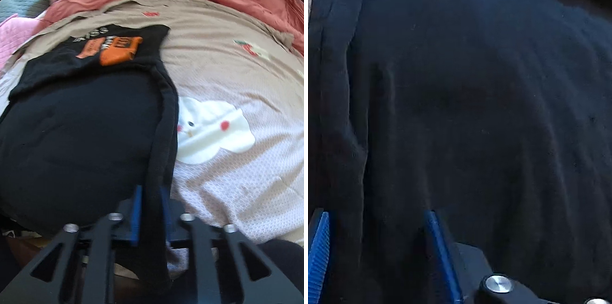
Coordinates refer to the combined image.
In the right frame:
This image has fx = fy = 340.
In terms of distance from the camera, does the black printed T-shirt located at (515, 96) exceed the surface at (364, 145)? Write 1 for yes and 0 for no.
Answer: 1
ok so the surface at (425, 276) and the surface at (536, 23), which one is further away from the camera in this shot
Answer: the surface at (536, 23)
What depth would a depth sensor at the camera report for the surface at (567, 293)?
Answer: 7.2 inches
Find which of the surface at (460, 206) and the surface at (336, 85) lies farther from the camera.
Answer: the surface at (460, 206)
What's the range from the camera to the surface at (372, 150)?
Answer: 5.0 inches
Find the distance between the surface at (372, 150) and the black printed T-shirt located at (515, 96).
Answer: 3.2 inches
